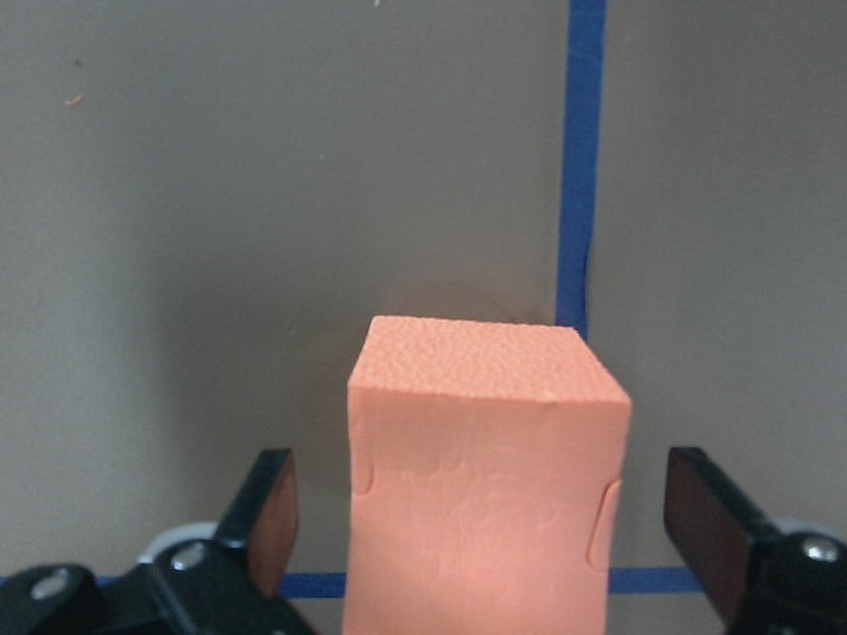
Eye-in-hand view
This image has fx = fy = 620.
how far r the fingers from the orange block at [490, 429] 1.4 in.
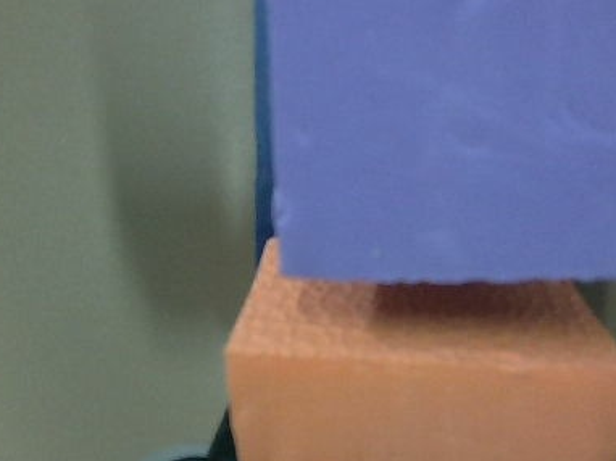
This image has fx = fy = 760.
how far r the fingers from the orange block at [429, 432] 2.1 in.
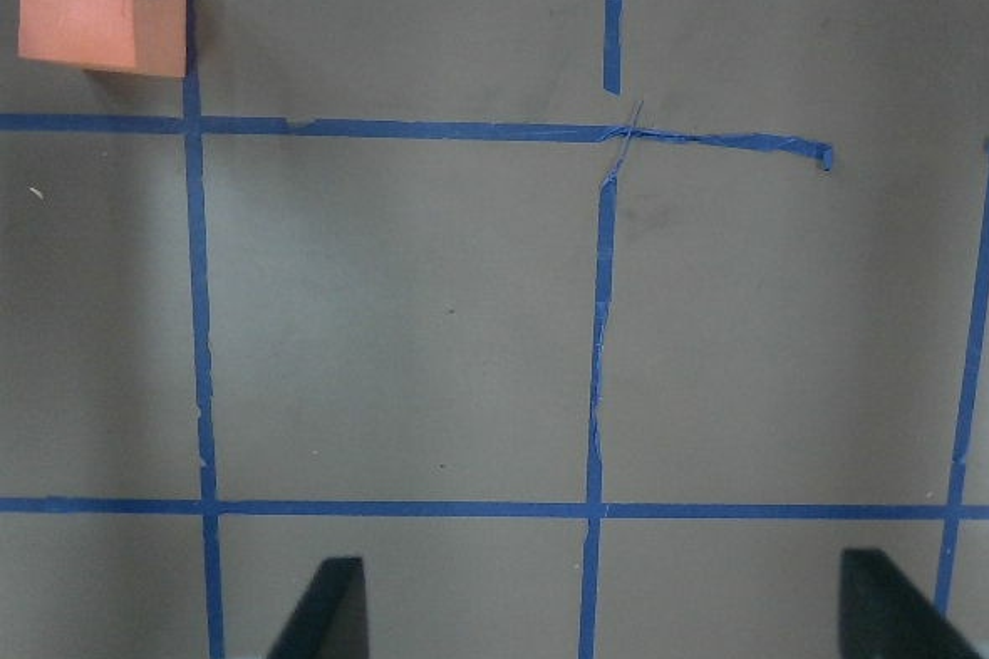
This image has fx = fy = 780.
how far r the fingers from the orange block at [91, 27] 14.6 in.
